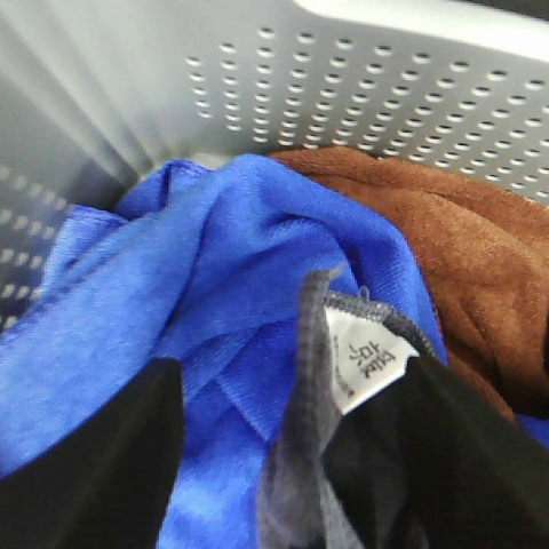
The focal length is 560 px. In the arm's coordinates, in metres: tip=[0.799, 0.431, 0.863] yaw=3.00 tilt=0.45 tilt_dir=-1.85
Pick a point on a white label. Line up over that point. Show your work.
White label: pixel (365, 359)
Going straight down, the gripper lands at: (285, 388)
Gap right in the picture ≈ 0.022 m
Gap up in the picture ≈ 0.005 m
Picture right, in the arm's axes = (cos(yaw), sin(yaw)) = (cos(3.00), sin(3.00)) = (-0.990, 0.141)
Picture up, in the arm's axes = (-sin(yaw), cos(yaw)) = (-0.141, -0.990)
Move = gap right × picture right + gap up × picture up = 0.022 × (-0.990, 0.141) + 0.005 × (-0.141, -0.990) = (-0.022, -0.002) m
Goal = tip + move = (0.799, 0.431) + (-0.022, -0.002) = (0.777, 0.429) m
Length of the move = √((-0.022)² + (-0.002)²) = 0.022 m
Lined up already (within 0.02 m)? 0.022 ≥ 0.02, so no
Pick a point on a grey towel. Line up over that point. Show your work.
Grey towel: pixel (292, 436)
Going straight down, the gripper lands at: (285, 388)
Gap right in the picture ≈ 0.003 m
Gap up in the picture ≈ -0.011 m
Picture right, in the arm's axes = (cos(yaw), sin(yaw)) = (cos(3.00), sin(3.00)) = (-0.990, 0.141)
Picture up, in the arm's axes = (-sin(yaw), cos(yaw)) = (-0.141, -0.990)
Move = gap right × picture right + gap up × picture up = 0.003 × (-0.990, 0.141) + (-0.011) × (-0.141, -0.990) = (-0.001, 0.011) m
Goal = tip + move = (0.799, 0.431) + (-0.001, 0.011) = (0.798, 0.442) m
Length of the move = √((-0.001)² + 0.011²) = 0.011 m
Lined up already (within 0.02 m)? 0.011 < 0.02, so yes
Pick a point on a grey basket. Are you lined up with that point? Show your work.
Grey basket: pixel (442, 103)
Going straight down, the gripper lands at: (285, 388)
Gap right in the picture ≈ 0.049 m
Gap up in the picture ≈ 0.081 m
Picture right, in the arm's axes = (cos(yaw), sin(yaw)) = (cos(3.00), sin(3.00)) = (-0.990, 0.141)
Picture up, in the arm's axes = (-sin(yaw), cos(yaw)) = (-0.141, -0.990)
Move = gap right × picture right + gap up × picture up = 0.049 × (-0.990, 0.141) + 0.081 × (-0.141, -0.990) = (-0.060, -0.073) m
Goal = tip + move = (0.799, 0.431) + (-0.060, -0.073) = (0.739, 0.358) m
Length of the move = √((-0.060)² + (-0.073)²) = 0.094 m
Lined up (within 0.02 m)? 0.094 ≥ 0.02, so no
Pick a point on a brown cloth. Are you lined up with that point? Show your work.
Brown cloth: pixel (475, 253)
Going straight down, the gripper lands at: (285, 388)
Gap right in the picture ≈ 0.079 m
Gap up in the picture ≈ 0.040 m
Picture right, in the arm's axes = (cos(yaw), sin(yaw)) = (cos(3.00), sin(3.00)) = (-0.990, 0.141)
Picture up, in the arm's axes = (-sin(yaw), cos(yaw)) = (-0.141, -0.990)
Move = gap right × picture right + gap up × picture up = 0.079 × (-0.990, 0.141) + 0.040 × (-0.141, -0.990) = (-0.084, -0.028) m
Goal = tip + move = (0.799, 0.431) + (-0.084, -0.028) = (0.715, 0.403) m
Length of the move = √((-0.084)² + (-0.028)²) = 0.089 m
Lined up (within 0.02 m)? 0.089 ≥ 0.02, so no
